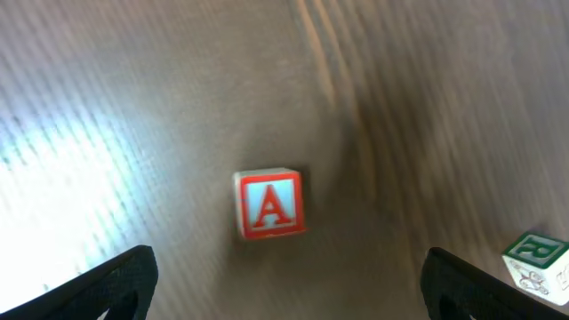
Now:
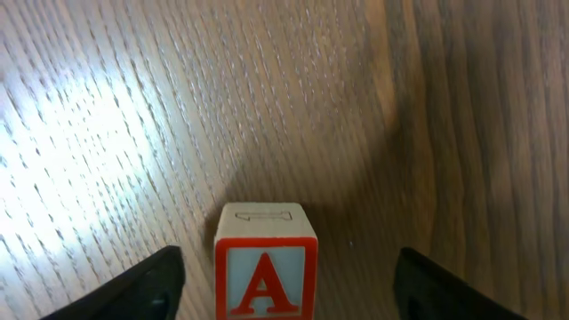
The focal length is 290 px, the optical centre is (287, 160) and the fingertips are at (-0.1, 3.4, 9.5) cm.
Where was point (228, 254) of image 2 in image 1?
[247, 188]
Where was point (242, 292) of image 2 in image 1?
[258, 212]
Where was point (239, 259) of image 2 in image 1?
[254, 190]
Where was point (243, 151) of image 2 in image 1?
[244, 135]
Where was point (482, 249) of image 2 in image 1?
[410, 189]
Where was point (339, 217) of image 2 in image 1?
[310, 175]
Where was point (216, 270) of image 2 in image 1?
[241, 199]
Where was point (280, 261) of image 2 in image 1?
[278, 189]
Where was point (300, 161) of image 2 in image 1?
[282, 139]
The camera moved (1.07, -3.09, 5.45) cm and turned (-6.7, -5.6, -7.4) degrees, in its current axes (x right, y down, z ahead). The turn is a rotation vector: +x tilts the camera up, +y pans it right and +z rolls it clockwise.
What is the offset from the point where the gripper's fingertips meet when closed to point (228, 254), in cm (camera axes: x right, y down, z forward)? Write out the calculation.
Match in image 1: (247, 188)
Lens distortion: small
Without the rotation = (247, 188) rotated by (6.7, 5.6, 7.4) degrees = (275, 150)
Disparity in y = 150 - 254 = -104 px
Pixels from centre = 150 - 160 = -10 px
Depth = (focal length * move down - pixels from centre * move ahead) / disparity = (290 * (-3.09) - (-10) * 5.45) / (-104) = (-896.1 - (-54.5)) / (-104) = -841.6 / (-104) = 8.1 cm
Right of the camera = (x - centre x) * depth / focal length = (228 - 287) * 8.1 / 290 = -1.6 cm
Down from the camera = (y - centre y) * depth / focal length = (254 - 160) * 8.1 / 290 = 2.6 cm
From the fingertips = (right, down, depth) - fingertips = (-1.6, 2.6, 8.1) - (-0.1, 3.4, 9.5) = (-1.5, -0.8, -1.4) cm
If I closed now, would that point be between the fingertips? maybe
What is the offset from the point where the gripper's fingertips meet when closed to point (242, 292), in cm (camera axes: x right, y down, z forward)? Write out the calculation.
Match in image 1: (258, 212)
Lens distortion: small
Without the rotation = (258, 212) rotated by (6.7, 5.6, 7.4) degrees = (282, 175)
Disparity in y = 175 - 292 = -117 px
Pixels from centre = 175 - 160 = 15 px
Depth = (focal length * move down - pixels from centre * move ahead) / disparity = (290 * (-3.09) - 15 * 5.45) / (-117) = (-896.1 - 81.75) / (-117) = -977.85 / (-117) = 8.4 cm
Right of the camera = (x - centre x) * depth / focal length = (242 - 287) * 8.4 / 290 = -1.3 cm
Down from the camera = (y - centre y) * depth / focal length = (292 - 160) * 8.4 / 290 = 3.8 cm
From the fingertips = (right, down, depth) - fingertips = (-1.3, 3.8, 8.4) - (-0.1, 3.4, 9.5) = (-1.2, 0.4, -1.1) cm
If I closed now, would that point be between the fingertips? yes
